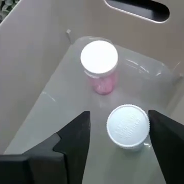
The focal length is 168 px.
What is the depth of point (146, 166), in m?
0.144
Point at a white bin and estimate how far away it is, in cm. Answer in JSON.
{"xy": [36, 77], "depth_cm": 15.6}
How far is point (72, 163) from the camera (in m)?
0.066
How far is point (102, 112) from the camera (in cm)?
16.3
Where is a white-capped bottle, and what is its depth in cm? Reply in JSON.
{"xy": [126, 126], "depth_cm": 9.8}
